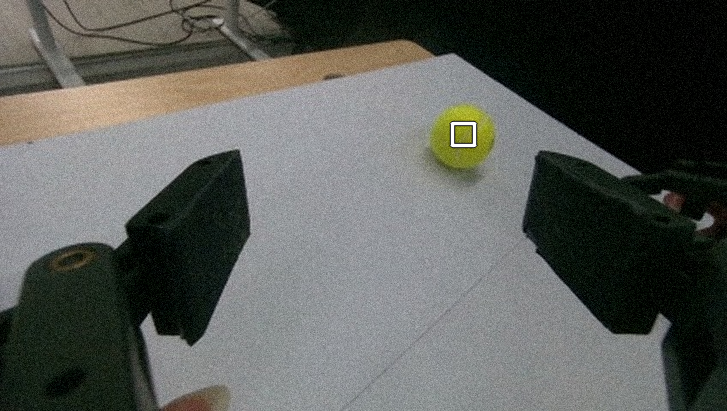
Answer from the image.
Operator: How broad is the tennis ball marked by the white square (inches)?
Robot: 2.6
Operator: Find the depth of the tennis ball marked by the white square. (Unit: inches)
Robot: 14.5
